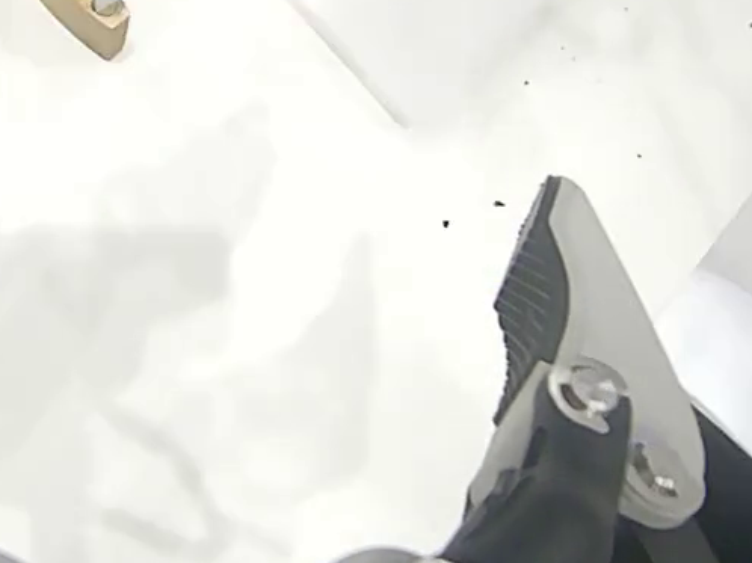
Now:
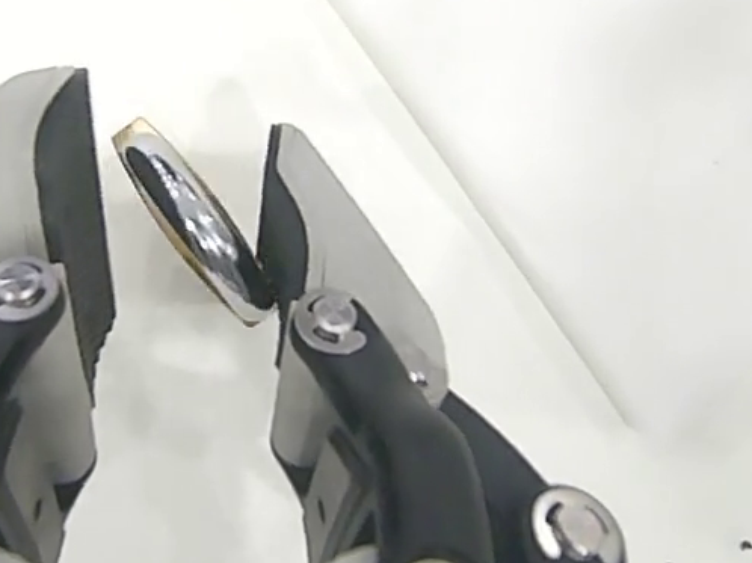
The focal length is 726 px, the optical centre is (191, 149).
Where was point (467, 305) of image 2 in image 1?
[272, 47]
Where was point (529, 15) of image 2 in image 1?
out of view
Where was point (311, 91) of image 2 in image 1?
out of view
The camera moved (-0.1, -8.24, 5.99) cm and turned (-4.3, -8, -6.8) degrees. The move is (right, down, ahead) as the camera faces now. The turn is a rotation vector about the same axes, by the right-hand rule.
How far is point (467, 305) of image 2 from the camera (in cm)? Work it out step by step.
Same point in image 1: (272, 47)
Lens distortion: small
Without the rotation = (272, 47) rotated by (4.3, 8, 6.8) degrees = (394, 4)
Disparity in y = 4 - 305 = -301 px
Pixels from centre = 4 - 149 = -145 px
Depth = (focal length * move down - pixels from centre * move ahead) / disparity = (726 * (-8.24) - (-145) * 5.99) / (-301) = (-5982.24 - (-868.55)) / (-301) = -5113.69 / (-301) = 17.0 cm
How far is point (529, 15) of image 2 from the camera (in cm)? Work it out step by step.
Same point in image 1: out of view, so can't triangulate
Depth by eye ≈ 17.2 cm
